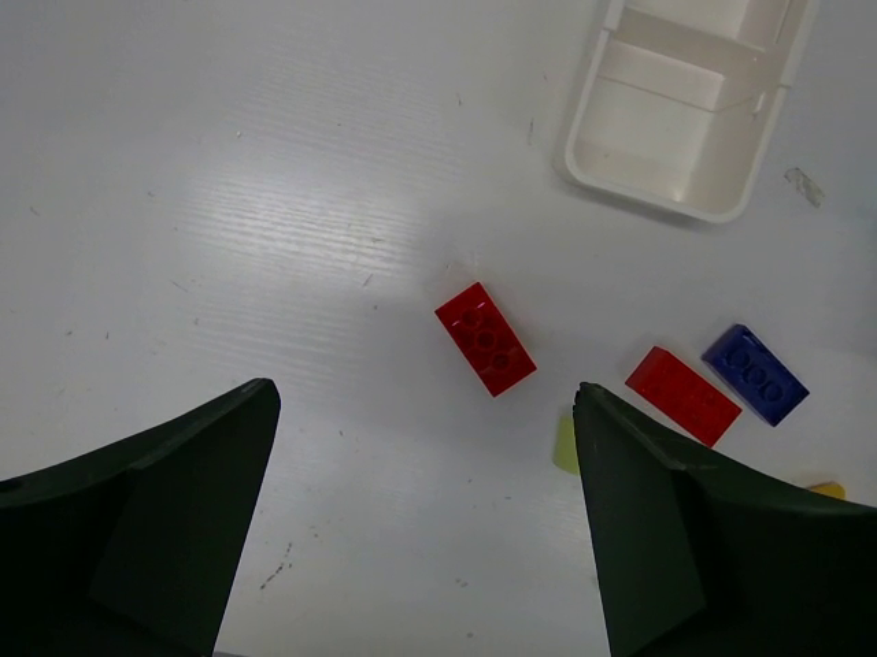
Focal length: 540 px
If the image is cropped to the columns between its right edge and the red lego located at (x=473, y=320)'s center, is the dark blue brick located at (x=742, y=359)'s center inside the crop?
Yes
If the picture were reflected across its vertical centre line, is the red lego located at (x=473, y=320) then to the right or left of the dark blue brick located at (x=742, y=359)?
Right
